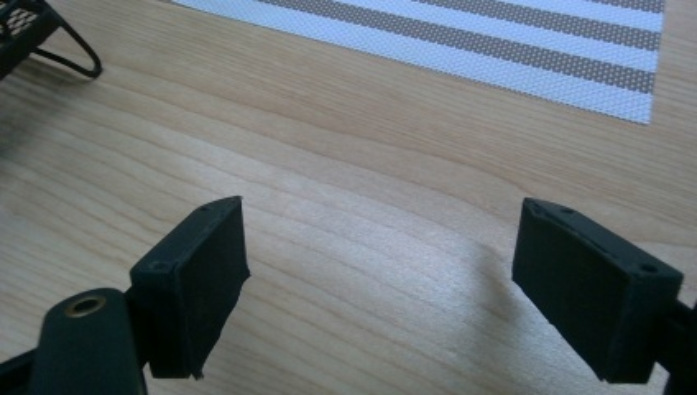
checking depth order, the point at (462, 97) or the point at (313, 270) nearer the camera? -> the point at (313, 270)
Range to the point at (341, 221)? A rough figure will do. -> 12 centimetres
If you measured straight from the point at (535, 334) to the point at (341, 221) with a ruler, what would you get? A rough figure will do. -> 7 centimetres
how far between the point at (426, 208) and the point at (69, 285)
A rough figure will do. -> 12 centimetres
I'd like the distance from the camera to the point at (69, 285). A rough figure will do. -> 12 centimetres
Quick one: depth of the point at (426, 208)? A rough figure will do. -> 12 centimetres
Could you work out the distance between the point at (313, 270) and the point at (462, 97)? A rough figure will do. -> 9 centimetres
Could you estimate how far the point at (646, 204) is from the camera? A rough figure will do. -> 11 centimetres
